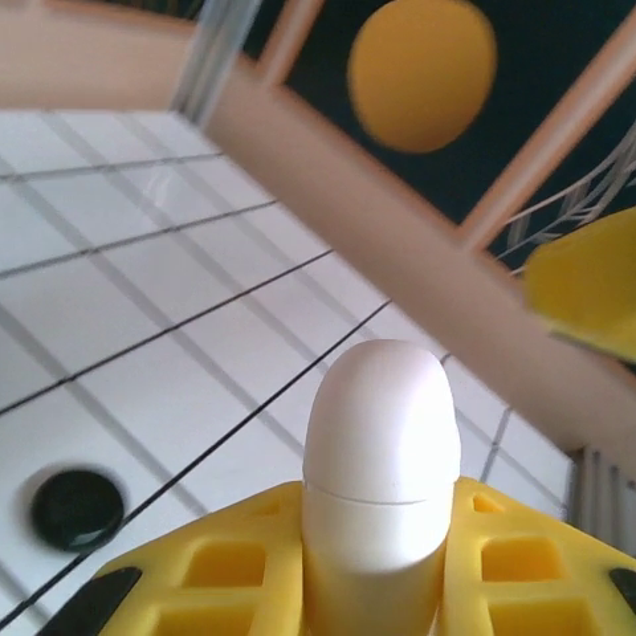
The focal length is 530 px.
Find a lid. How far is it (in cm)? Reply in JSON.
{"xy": [382, 444], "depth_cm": 6.4}
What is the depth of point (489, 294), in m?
0.69
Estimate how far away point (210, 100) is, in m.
0.74
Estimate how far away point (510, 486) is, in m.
0.54
